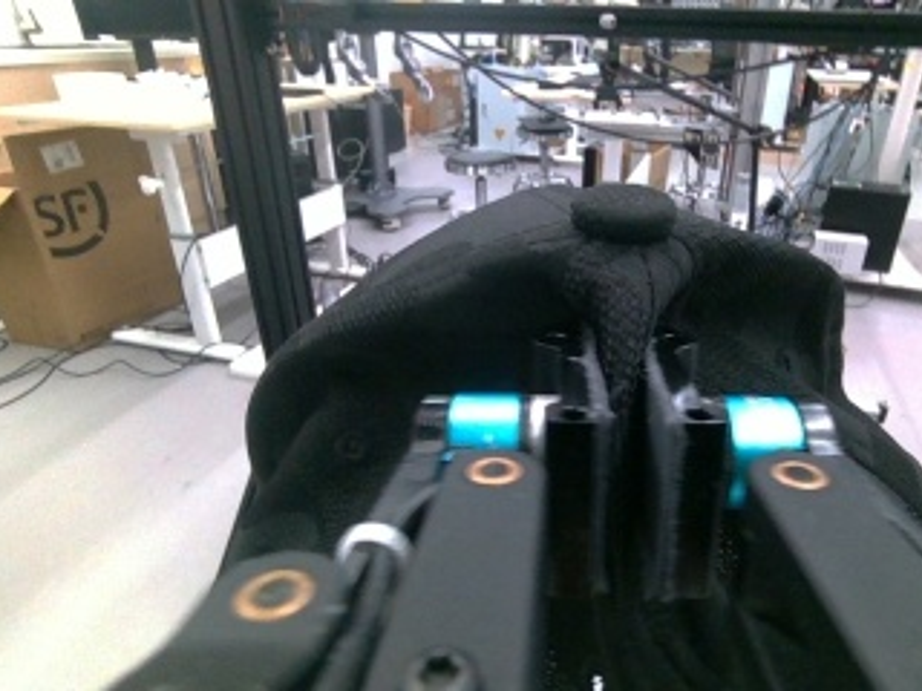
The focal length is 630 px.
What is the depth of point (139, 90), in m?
1.924
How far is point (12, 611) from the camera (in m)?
1.115
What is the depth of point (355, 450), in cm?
12.8
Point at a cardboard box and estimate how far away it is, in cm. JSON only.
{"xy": [61, 223], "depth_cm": 183.7}
